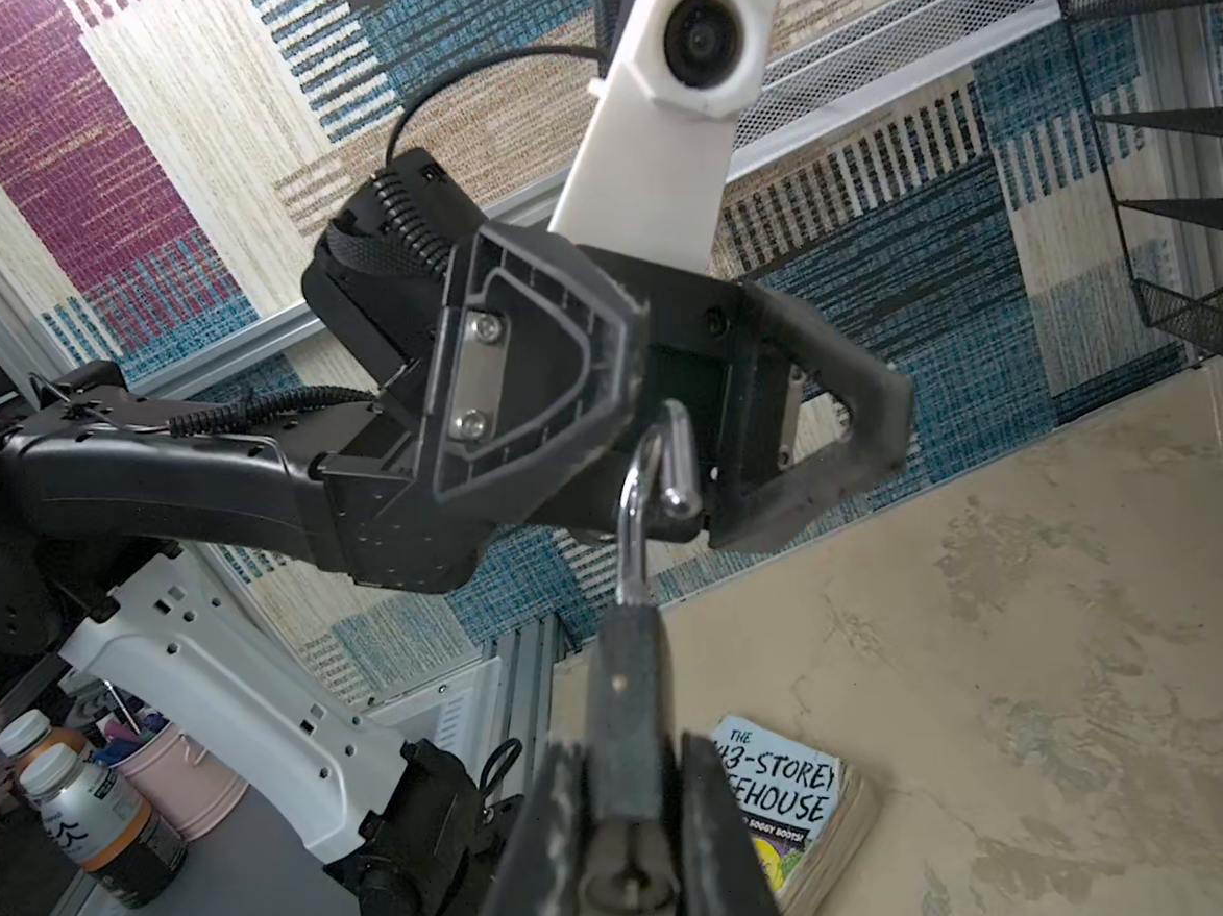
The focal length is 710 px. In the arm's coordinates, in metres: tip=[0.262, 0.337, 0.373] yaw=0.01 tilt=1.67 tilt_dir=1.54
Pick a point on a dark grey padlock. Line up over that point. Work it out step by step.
Dark grey padlock: at (627, 694)
Going straight down, the gripper lands at: (620, 793)
Error right in the image: about 0.006 m
Error up in the image: about 0.003 m
Image right, in the arm's axes = (cos(yaw), sin(yaw)) = (cos(0.01), sin(0.01)) = (1.000, 0.010)
Image up, in the arm's axes = (-sin(yaw), cos(yaw)) = (-0.010, 1.000)
Move = error right * image right + error up * image up = 0.006 * (1.000, 0.010) + 0.003 * (-0.010, 1.000) = (0.006, 0.003) m
New position = tip + move = (0.262, 0.337) + (0.006, 0.003) = (0.268, 0.340) m
Distance to move = sqrt(0.006^2 + 0.003^2) = 0.007 m
Lined up already (within 0.02 m)? 0.007 < 0.02, so yes
